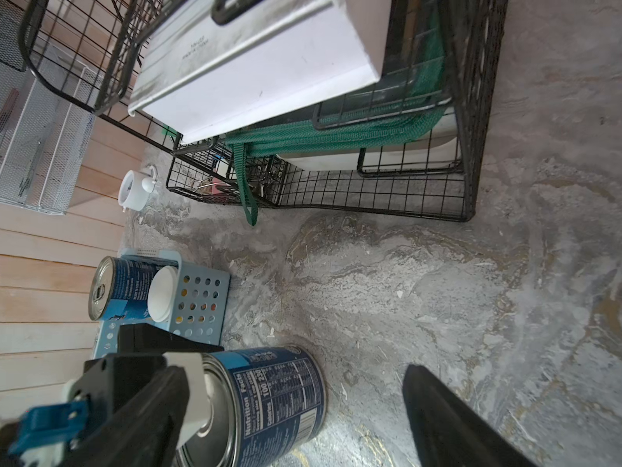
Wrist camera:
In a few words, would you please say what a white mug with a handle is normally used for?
Drinking hot beverages
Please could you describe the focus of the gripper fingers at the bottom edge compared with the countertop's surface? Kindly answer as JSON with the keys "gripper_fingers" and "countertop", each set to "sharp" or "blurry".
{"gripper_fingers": "blurry", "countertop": "sharp"}
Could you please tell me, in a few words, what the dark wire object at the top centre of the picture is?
A wire basket
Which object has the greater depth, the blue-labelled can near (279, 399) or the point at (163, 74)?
blue-labelled can near (279, 399)
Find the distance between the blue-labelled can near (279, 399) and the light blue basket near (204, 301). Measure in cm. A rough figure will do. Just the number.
18
